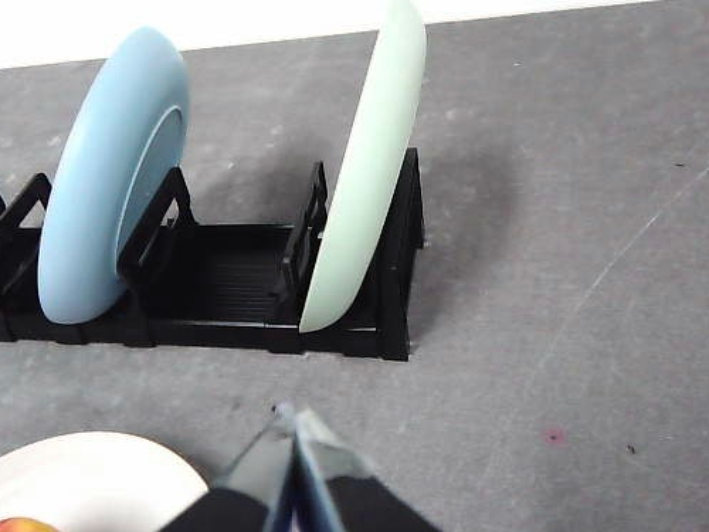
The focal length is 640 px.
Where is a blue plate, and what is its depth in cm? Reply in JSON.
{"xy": [125, 142], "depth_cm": 34.3}
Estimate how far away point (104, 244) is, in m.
0.367
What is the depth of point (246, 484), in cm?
9.6
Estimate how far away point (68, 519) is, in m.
0.364
